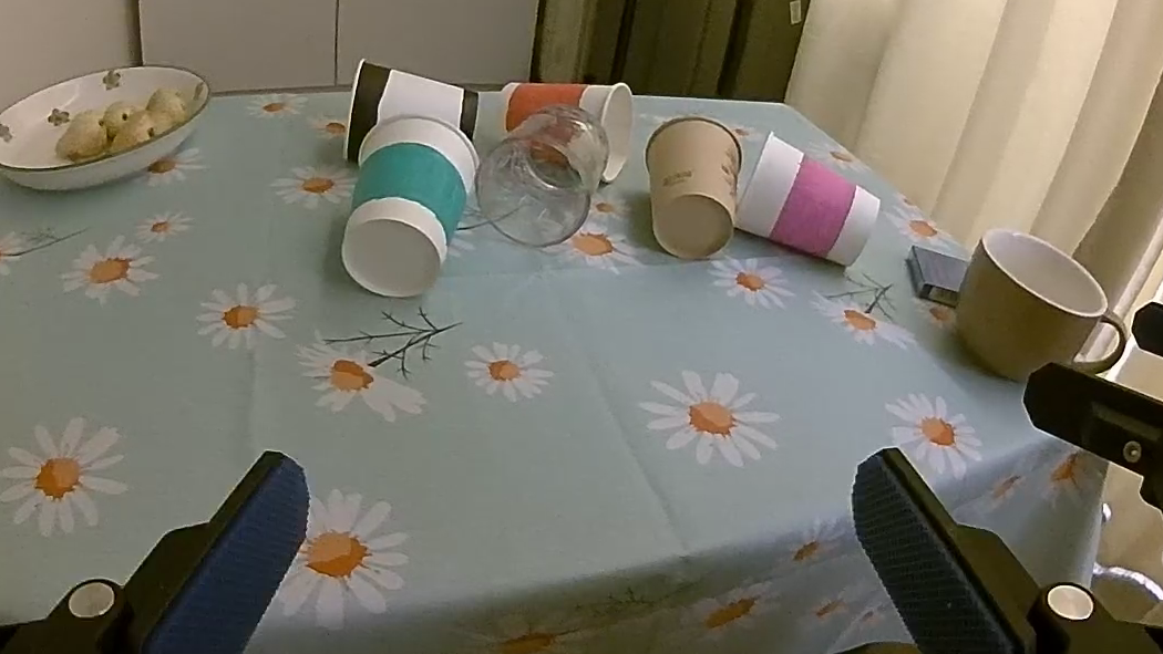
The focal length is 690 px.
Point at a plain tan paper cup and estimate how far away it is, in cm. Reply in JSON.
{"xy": [692, 201], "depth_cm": 41.7}
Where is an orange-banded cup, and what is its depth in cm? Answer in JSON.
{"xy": [614, 115], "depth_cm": 49.3}
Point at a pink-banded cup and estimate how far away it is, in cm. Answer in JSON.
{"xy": [806, 213], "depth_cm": 44.0}
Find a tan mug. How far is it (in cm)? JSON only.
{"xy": [1031, 321], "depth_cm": 34.6}
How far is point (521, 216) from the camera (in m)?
0.45
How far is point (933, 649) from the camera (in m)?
0.08
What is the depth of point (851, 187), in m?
0.44
